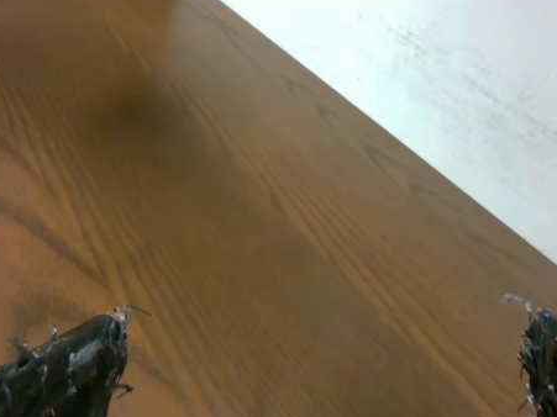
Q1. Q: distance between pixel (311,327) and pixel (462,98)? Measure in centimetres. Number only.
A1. 45.5

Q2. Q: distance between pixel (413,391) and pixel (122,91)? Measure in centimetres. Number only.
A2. 42.8

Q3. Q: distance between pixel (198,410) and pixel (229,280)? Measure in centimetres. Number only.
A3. 10.1

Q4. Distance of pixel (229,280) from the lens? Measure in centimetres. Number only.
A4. 31.7

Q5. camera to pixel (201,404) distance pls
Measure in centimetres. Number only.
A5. 24.0

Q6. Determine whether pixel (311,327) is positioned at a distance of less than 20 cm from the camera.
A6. no

